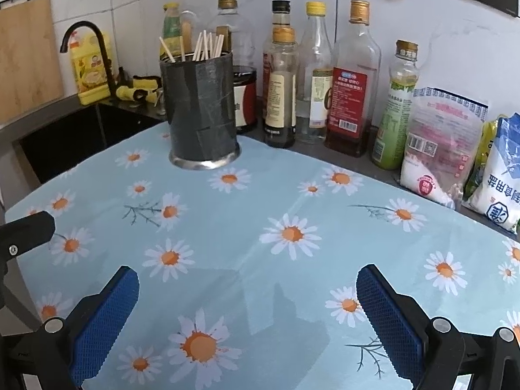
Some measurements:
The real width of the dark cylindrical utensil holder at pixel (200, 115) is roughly 10 cm.
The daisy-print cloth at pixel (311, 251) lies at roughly 27 cm from the camera.
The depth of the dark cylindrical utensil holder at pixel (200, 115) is 36 cm.
